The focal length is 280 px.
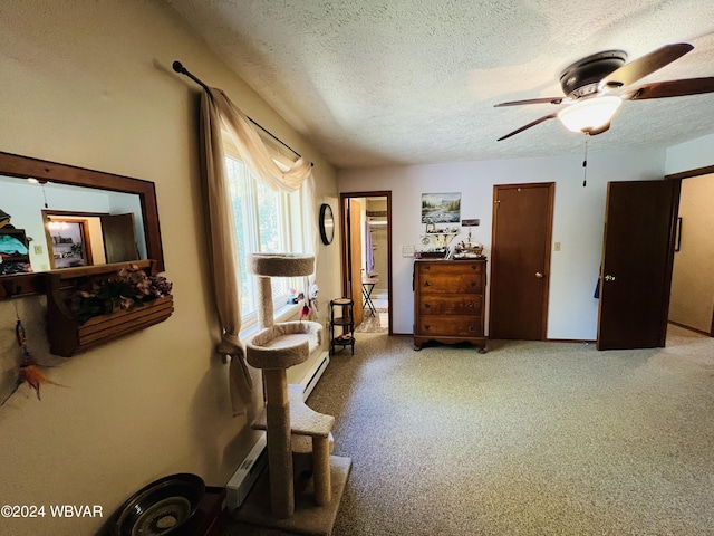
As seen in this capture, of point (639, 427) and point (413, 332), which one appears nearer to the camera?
point (639, 427)

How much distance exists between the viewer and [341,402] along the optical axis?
2467 mm

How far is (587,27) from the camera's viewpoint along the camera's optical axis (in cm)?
125

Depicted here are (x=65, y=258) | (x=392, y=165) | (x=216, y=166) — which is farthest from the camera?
(x=392, y=165)

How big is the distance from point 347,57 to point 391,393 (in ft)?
8.30

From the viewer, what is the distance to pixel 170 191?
1.16 metres

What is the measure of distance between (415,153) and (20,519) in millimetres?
3468

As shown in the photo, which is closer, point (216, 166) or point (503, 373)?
point (216, 166)

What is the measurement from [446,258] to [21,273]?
3506 millimetres

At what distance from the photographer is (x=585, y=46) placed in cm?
138

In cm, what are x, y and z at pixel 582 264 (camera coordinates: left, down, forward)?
(-282, -5, 350)

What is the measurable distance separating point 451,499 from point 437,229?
9.53 feet

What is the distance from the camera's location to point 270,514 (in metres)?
1.43

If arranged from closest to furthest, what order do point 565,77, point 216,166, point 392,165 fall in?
point 216,166
point 565,77
point 392,165

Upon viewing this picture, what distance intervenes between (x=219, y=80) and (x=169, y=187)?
701 mm

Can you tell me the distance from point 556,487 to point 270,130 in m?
2.86

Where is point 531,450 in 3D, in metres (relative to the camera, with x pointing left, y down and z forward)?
(-1.17, 1.22, 1.88)

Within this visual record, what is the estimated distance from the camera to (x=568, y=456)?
1.82 m

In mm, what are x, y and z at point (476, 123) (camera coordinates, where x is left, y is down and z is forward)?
(-995, -1199, 2326)

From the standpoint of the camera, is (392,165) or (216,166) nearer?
(216,166)

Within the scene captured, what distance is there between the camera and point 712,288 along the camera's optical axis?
3.70 m

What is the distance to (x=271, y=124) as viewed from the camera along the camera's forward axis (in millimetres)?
2006

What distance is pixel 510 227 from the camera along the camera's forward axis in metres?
3.59
